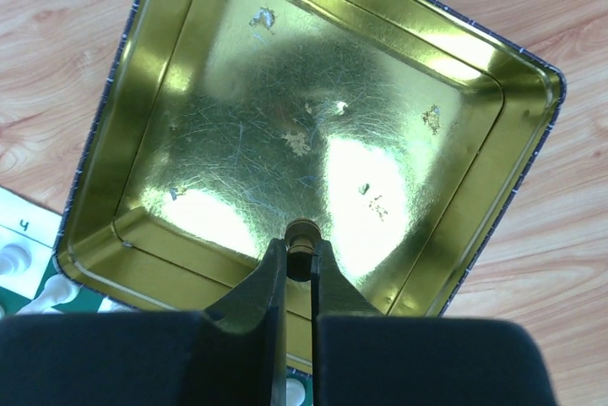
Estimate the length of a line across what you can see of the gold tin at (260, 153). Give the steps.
True size ≈ 18.7 cm
Edges: (85, 150), (531, 160)
Size in the image = √((531 - 85)² + (160 - 150)²) = 446 px
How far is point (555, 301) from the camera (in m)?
0.227
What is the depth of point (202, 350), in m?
0.036
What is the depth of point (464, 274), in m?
0.165
